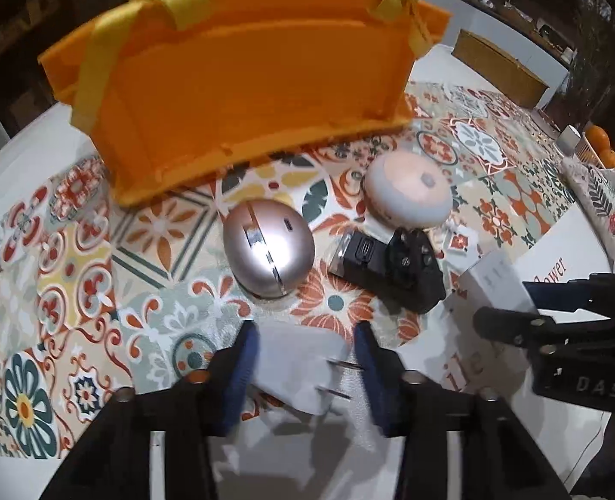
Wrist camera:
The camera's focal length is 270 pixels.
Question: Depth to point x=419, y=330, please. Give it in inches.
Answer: 6.1 inches

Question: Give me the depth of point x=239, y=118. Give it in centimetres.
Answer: 17.2 centimetres

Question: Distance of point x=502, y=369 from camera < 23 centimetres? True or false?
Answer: true

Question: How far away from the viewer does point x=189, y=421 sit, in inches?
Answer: 2.2 inches

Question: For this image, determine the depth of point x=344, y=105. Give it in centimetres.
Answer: 20.5 centimetres

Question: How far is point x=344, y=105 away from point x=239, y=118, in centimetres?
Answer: 9.3 centimetres

